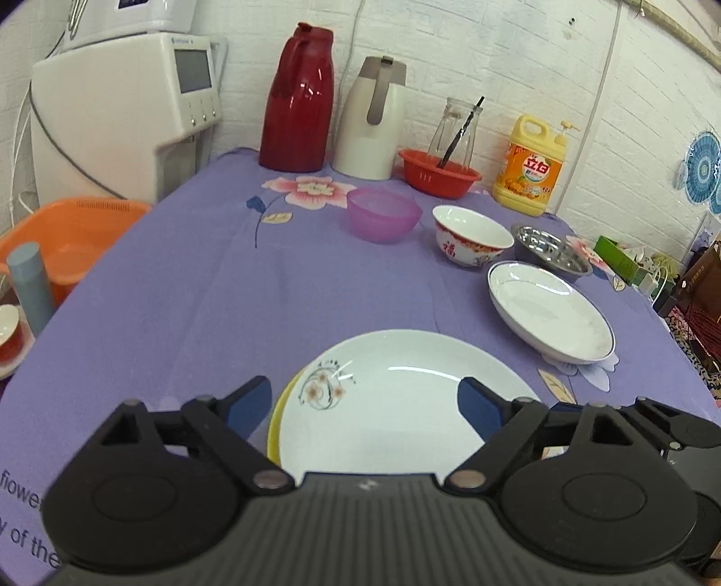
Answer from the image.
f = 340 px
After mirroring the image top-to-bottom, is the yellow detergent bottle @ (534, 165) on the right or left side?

right

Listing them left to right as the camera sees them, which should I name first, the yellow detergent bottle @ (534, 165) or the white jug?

the white jug

